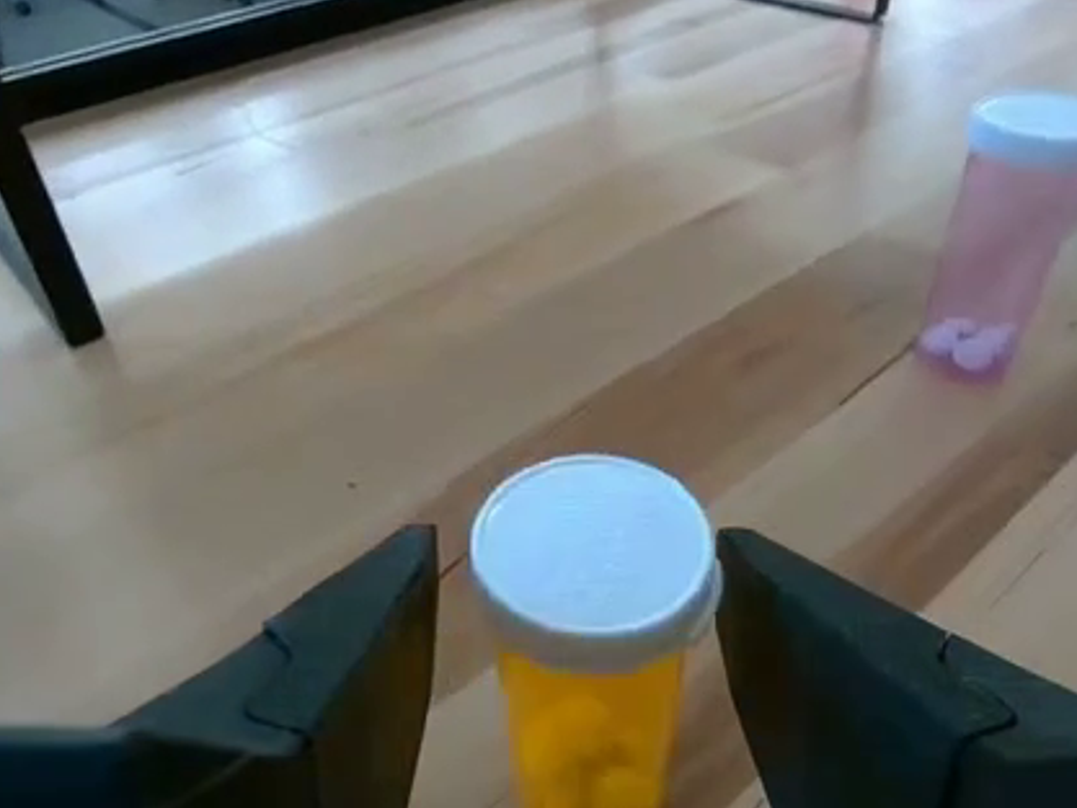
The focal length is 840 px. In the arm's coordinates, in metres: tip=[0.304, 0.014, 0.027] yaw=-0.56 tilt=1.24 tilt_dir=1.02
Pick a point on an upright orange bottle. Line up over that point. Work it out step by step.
Upright orange bottle: at (587, 662)
Spot straight below the gripper: (591, 568)
Error right in the image ~ -0.002 m
Error up in the image ~ -0.025 m
Image right, in the arm's axes = (cos(yaw), sin(yaw)) = (cos(-0.56), sin(-0.56)) = (0.847, -0.531)
Image up, in the arm's axes = (-sin(yaw), cos(yaw)) = (0.531, 0.847)
Move = error right * image right + error up * image up = -0.002 * (0.847, -0.531) + (-0.025) * (0.531, 0.847) = (-0.015, -0.020) m
Goal = tip + move = (0.304, 0.014) + (-0.015, -0.020) = (0.289, -0.006) m
Distance to move = sqrt((-0.015)**2 + (-0.020)**2) = 0.025 m
Lined up already (within 0.02 m)? 0.025 >= 0.02, so no
